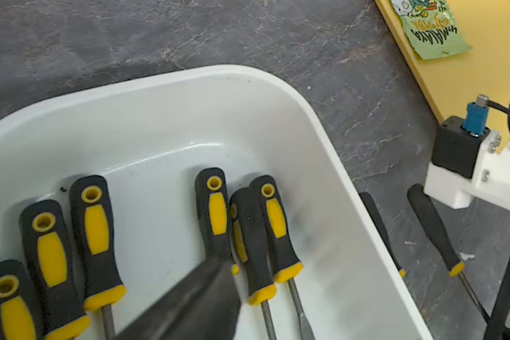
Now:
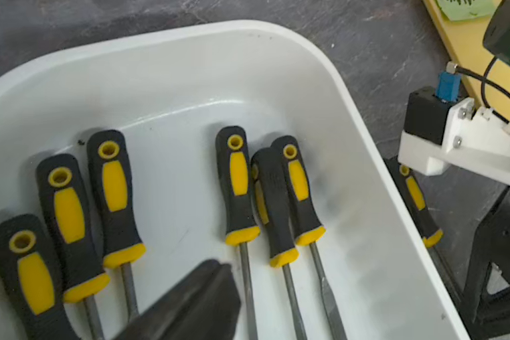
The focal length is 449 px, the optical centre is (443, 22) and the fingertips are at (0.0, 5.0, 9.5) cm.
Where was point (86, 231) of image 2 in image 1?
[68, 274]
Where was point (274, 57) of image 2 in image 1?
[253, 100]
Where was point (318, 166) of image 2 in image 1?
[295, 204]
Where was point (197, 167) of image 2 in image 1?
[176, 209]
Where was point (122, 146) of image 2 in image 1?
[105, 190]
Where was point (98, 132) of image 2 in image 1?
[80, 178]
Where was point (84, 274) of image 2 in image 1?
[65, 317]
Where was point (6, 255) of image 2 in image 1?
out of view
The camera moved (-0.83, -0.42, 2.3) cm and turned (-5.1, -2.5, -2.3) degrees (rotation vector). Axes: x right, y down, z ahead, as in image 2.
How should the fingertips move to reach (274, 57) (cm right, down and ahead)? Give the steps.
Same point in image 1: (253, 100)
Lens distortion: small
Corrected for the turn = (253, 100) rotated by (5.1, 2.5, 2.3) degrees = (275, 51)
Parallax in y = 51 - 57 = -6 px, too small to triangulate
Estimated depth ≈ 26.8 cm
Right of the camera = (x - centre x) · depth / focal length = (274 - 443) · 26.8 / 449 = -10.1 cm
Down from the camera = (y - centre y) · depth / focal length = (57 - 22) · 26.8 / 449 = 2.1 cm
From the fingertips = (right, down, depth) - fingertips = (-10.1, 2.1, 26.8) - (0.0, 5.0, 9.5) = (-10.1, -2.9, 17.3) cm
Would closing now pinch that exact spot? no
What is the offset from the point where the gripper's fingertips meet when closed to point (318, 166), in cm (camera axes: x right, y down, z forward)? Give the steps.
Same point in image 1: (295, 204)
Lens distortion: small, but non-square pixels can throw off triangulation
Estimated depth ≈ 28.1 cm
Right of the camera ≈ -7.8 cm
Down from the camera ≈ 8.4 cm
From the fingertips = (right, down, depth) - fingertips = (-7.8, 8.4, 28.1) - (0.0, 5.0, 9.5) = (-7.8, 3.4, 18.6) cm
Would closing now pinch that exact spot? no
